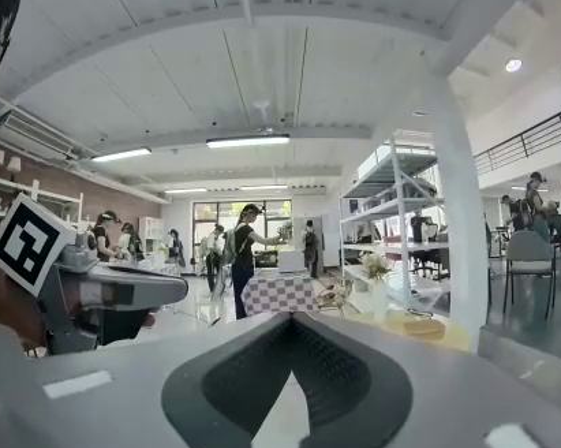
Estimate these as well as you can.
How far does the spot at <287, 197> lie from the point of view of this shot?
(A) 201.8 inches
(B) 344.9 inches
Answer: (A) 201.8 inches
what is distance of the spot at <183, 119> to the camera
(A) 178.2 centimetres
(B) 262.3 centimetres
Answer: (B) 262.3 centimetres
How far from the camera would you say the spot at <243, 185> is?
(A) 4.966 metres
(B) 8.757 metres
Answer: (A) 4.966 metres
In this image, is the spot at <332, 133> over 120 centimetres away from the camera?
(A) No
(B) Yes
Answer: (B) Yes
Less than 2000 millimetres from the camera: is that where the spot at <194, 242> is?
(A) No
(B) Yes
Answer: (A) No
